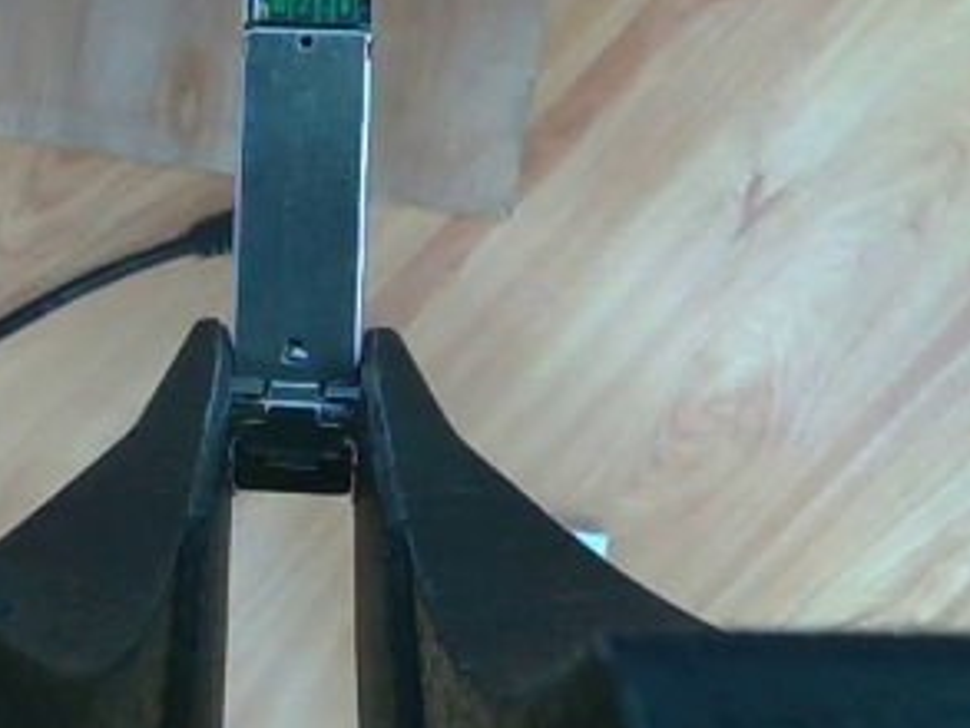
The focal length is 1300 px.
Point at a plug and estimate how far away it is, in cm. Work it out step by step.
Location: (309, 127)
Endpoints: (235, 209), (364, 213)
Apparent size = √((364 − 235)² + (213 − 209)²) = 129 px
Physical size ≈ 1.3 cm
Depth = focal length × physical size / apparent size = 1300 × 1.3 / 129 = 13.1 cm
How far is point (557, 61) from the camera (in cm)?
42.4
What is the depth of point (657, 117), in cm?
42.3
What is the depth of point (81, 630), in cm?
6.9
